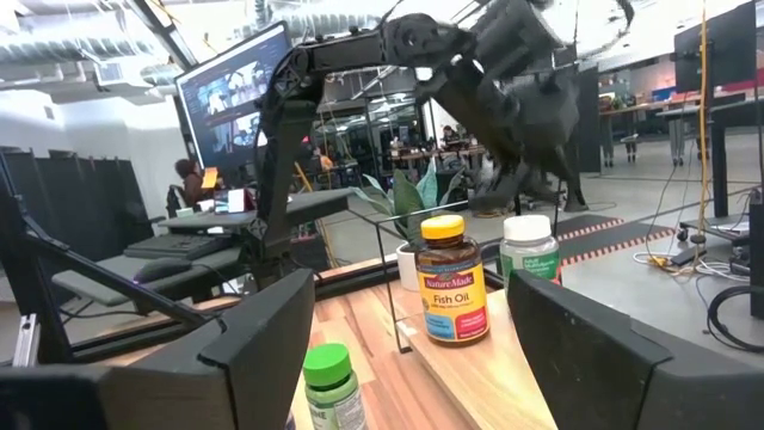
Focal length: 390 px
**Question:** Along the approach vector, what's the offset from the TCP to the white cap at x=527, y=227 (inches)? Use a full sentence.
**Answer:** The approach depth from the fingertips to the white cap at x=527, y=227 is about 12.4 inches.

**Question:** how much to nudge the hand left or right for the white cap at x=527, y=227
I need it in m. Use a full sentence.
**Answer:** Lining my fingers up with the white cap at x=527, y=227 takes a sideways move of 0.156 meters right.

